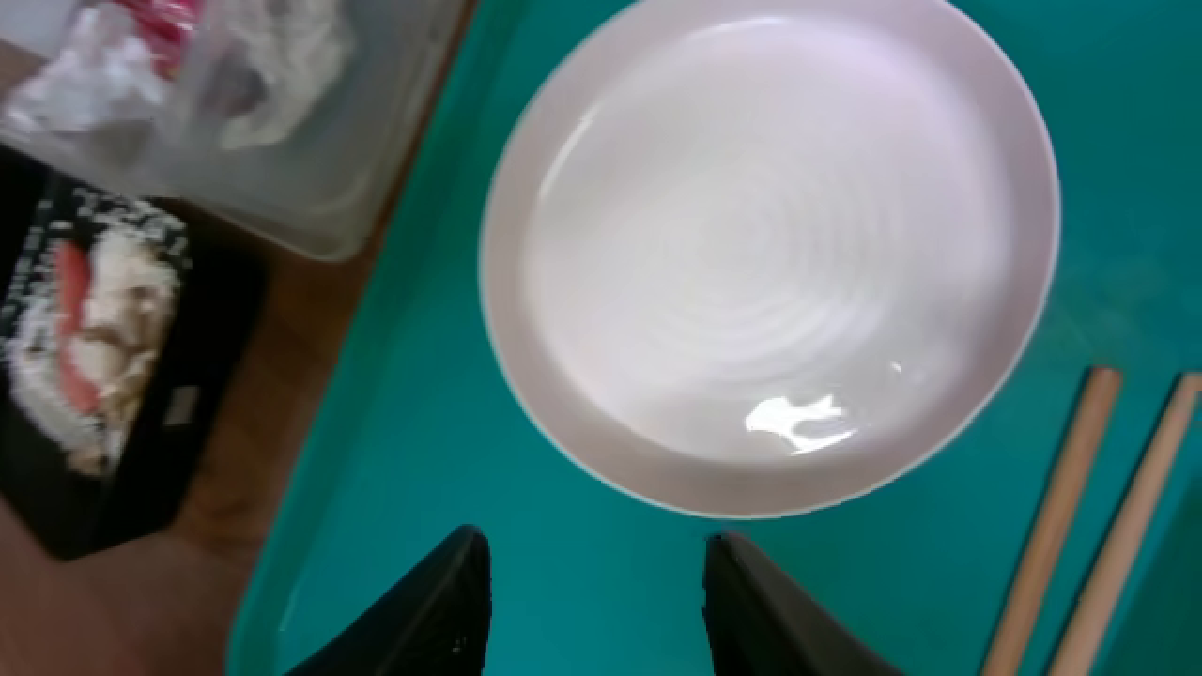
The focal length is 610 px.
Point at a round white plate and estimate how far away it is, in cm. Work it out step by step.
Location: (770, 245)
Opposite edges: (479, 259), (1056, 259)
Size in the image = 1056 − 479 = 577 px
Physical size ≈ 18.5 cm
Depth = focal length × physical size / size in the image = 610 × 18.5 / 577 = 19.6 cm
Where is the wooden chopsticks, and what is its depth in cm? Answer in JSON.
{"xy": [1062, 504], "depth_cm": 16.7}
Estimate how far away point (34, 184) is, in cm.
44.0
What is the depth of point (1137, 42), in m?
0.178
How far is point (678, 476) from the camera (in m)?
0.205
